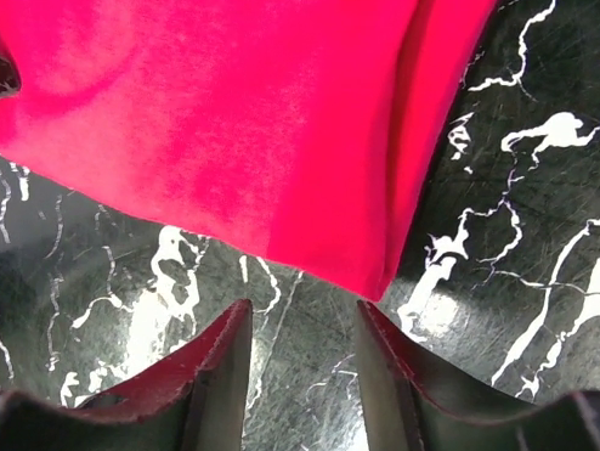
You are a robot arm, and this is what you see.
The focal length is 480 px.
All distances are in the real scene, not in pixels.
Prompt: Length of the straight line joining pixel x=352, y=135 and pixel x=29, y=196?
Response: roughly 17.0 centimeters

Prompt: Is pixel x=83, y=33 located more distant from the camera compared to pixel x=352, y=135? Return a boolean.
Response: true

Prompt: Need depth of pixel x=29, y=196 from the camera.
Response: roughly 22.8 centimeters

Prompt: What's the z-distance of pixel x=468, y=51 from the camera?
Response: roughly 12.8 centimeters

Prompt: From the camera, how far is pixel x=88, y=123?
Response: roughly 17.1 centimeters

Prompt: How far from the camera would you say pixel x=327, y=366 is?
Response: roughly 18.5 centimeters

